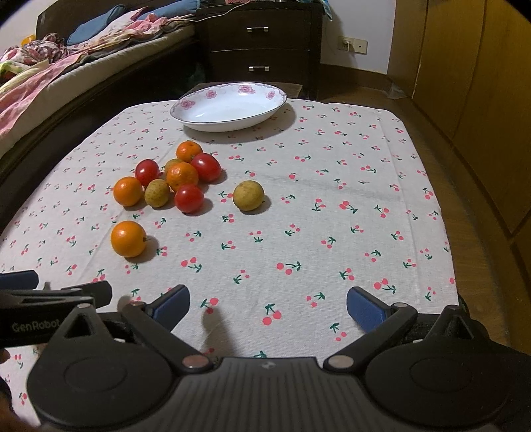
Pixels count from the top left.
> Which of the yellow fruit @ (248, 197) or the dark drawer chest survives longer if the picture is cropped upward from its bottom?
the dark drawer chest
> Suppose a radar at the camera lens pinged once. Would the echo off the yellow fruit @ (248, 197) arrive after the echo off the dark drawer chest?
no
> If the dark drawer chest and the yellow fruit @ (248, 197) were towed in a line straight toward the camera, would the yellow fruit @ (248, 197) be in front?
yes
